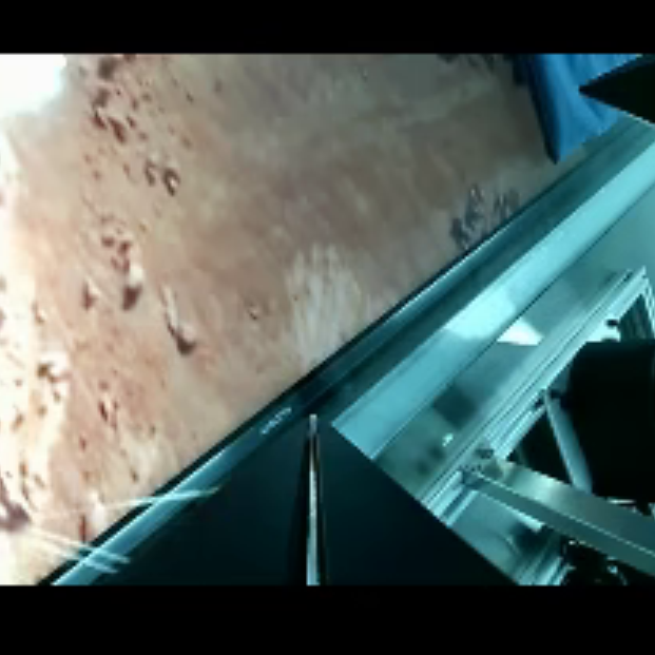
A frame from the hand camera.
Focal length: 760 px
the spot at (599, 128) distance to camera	71 centimetres.
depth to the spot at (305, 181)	49 centimetres.
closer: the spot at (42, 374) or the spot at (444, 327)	The spot at (42, 374).
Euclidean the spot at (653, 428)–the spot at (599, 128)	28 centimetres.
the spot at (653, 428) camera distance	62 centimetres.
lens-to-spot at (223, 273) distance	45 centimetres.
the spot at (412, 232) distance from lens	58 centimetres.
